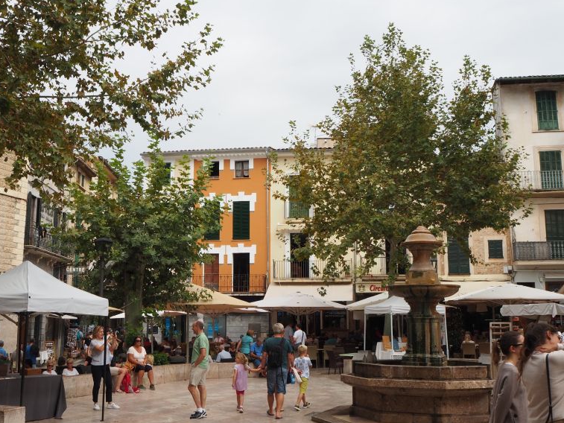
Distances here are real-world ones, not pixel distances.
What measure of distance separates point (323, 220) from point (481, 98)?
660 cm

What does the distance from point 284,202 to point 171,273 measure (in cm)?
1527

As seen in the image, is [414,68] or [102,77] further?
[414,68]

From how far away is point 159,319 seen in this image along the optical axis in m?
24.8

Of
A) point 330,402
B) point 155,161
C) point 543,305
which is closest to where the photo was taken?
point 330,402

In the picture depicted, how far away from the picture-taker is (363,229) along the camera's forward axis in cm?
2128

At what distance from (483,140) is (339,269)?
12460 mm

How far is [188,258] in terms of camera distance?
20.4 metres

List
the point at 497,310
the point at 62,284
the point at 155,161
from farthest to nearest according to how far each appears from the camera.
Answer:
1. the point at 497,310
2. the point at 155,161
3. the point at 62,284

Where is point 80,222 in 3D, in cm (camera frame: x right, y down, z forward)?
(-621, 33, 2040)

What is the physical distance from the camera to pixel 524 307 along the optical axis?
17.8m

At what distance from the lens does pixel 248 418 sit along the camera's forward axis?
11888 millimetres

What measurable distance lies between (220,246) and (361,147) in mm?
15540

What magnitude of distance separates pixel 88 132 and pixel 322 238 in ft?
40.3

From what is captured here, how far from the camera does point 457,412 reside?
10.2 meters

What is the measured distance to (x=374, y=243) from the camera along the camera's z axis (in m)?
23.8

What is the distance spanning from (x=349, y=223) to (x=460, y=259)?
12.4 meters

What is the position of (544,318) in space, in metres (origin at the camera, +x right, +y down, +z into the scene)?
(9.28, 3.79, 24.18)

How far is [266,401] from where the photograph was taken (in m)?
14.6

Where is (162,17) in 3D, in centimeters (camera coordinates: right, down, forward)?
(-214, -348, 1196)

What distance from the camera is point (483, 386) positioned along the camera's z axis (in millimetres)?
10113

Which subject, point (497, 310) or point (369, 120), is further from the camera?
point (497, 310)
